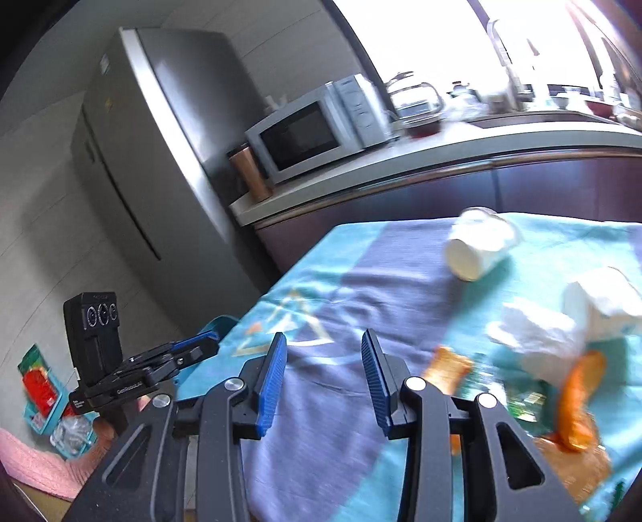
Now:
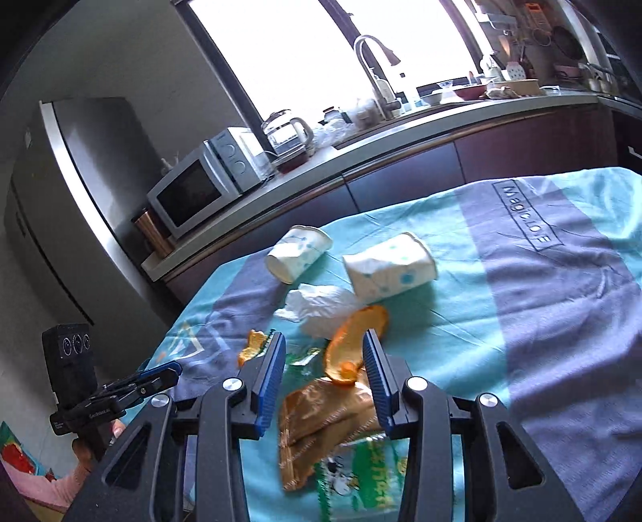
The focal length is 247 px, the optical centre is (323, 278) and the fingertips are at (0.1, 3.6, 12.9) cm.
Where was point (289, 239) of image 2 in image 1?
[474, 223]
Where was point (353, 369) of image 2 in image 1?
[590, 435]
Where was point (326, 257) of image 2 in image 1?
[510, 258]
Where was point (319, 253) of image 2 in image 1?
[507, 252]
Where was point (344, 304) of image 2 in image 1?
[576, 343]
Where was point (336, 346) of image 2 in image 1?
[574, 401]
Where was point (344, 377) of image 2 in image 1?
[579, 443]
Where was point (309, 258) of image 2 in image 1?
[500, 256]
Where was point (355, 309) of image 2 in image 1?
[579, 351]
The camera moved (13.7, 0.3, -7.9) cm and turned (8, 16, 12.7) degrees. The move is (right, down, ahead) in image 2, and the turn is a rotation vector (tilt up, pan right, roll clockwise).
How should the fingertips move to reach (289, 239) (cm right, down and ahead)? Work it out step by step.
Match in image 1: (474, 223)
Lens distortion: too large to triangulate
Depth by eye ≈ 36.3 cm
Right of the camera = (x − centre x) × depth / focal length = (289 − 323) × 36.3 / 247 = -5.0 cm
Down from the camera = (y − centre y) × depth / focal length = (239 − 278) × 36.3 / 247 = -5.7 cm
Offset = (right, down, depth) − fingertips = (-5.0, -5.7, 36.3) − (0.1, 3.6, 12.9) = (-5.1, -9.3, 23.4) cm
Between the fingers? no
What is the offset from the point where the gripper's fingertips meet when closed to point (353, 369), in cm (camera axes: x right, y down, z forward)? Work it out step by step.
Match in image 1: (590, 435)
Lens distortion: too large to triangulate
Depth by eye ≈ 16.8 cm
Right of the camera ≈ 2.2 cm
Down from the camera ≈ 6.6 cm
Offset = (right, down, depth) − fingertips = (2.2, 6.6, 16.8) − (0.1, 3.6, 12.9) = (2.1, 3.0, 3.9) cm
Between the fingers? no
